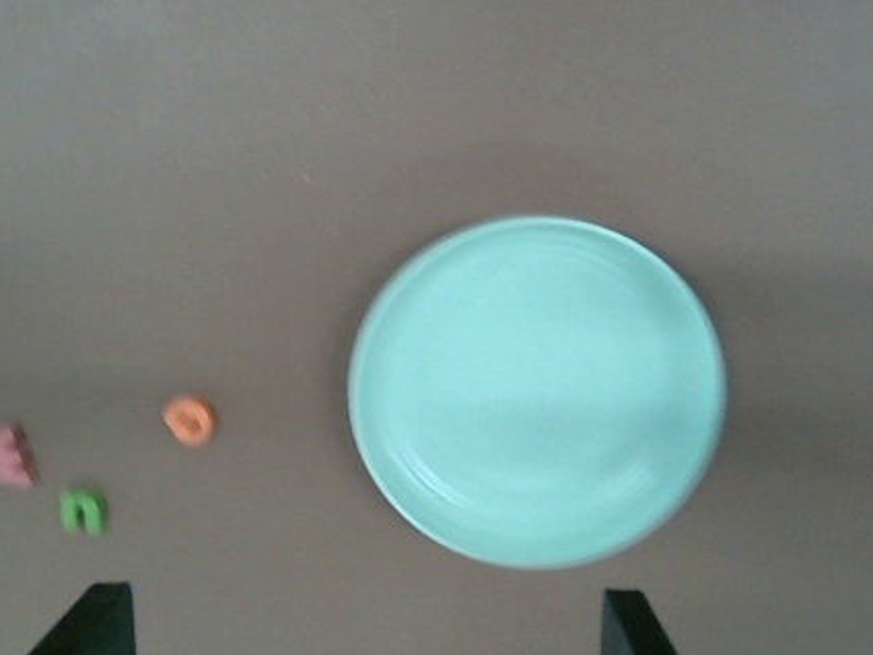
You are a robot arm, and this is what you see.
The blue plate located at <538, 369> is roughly 7.9 in across.
